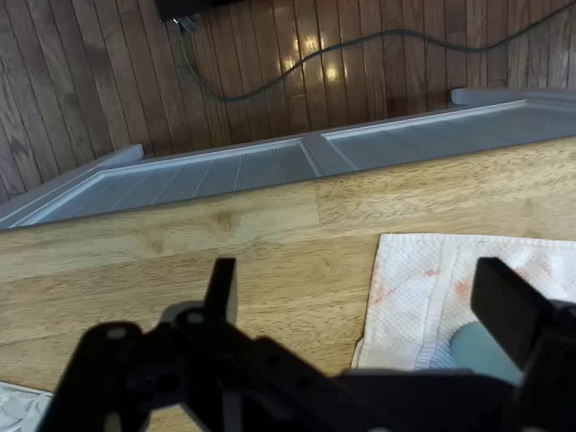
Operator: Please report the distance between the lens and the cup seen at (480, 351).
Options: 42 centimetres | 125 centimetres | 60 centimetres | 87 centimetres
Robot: 42 centimetres
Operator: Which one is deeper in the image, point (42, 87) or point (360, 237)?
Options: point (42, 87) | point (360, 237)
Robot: point (42, 87)
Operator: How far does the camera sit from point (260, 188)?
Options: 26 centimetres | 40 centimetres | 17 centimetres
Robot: 40 centimetres
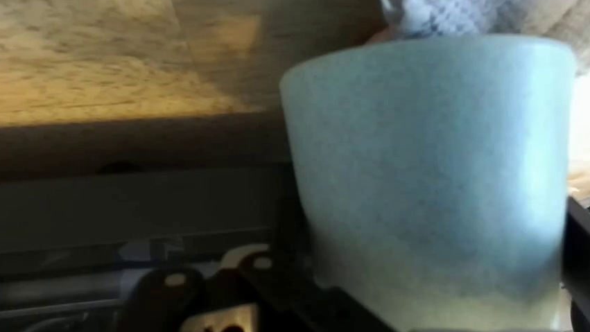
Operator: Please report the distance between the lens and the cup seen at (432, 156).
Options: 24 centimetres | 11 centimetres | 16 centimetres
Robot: 11 centimetres
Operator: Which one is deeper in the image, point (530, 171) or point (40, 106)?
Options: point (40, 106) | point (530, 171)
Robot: point (40, 106)
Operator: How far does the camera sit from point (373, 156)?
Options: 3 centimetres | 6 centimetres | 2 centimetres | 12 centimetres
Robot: 12 centimetres
